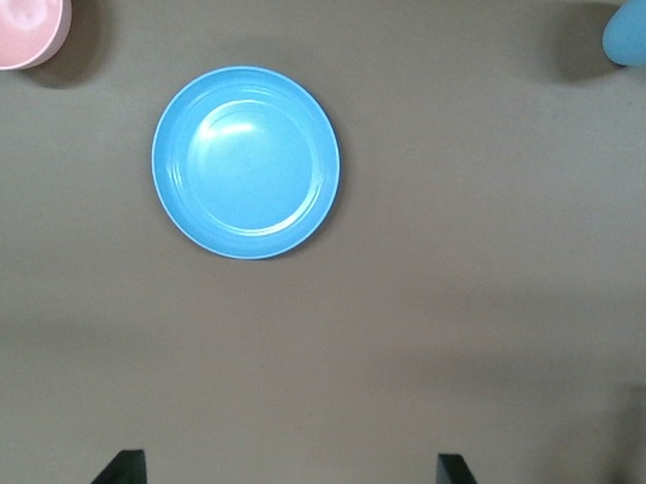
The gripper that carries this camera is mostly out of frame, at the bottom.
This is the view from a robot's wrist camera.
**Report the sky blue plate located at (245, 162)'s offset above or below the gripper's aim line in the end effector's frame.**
Go 14.9 cm up.

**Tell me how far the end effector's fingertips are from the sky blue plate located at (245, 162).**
42.8 cm away.

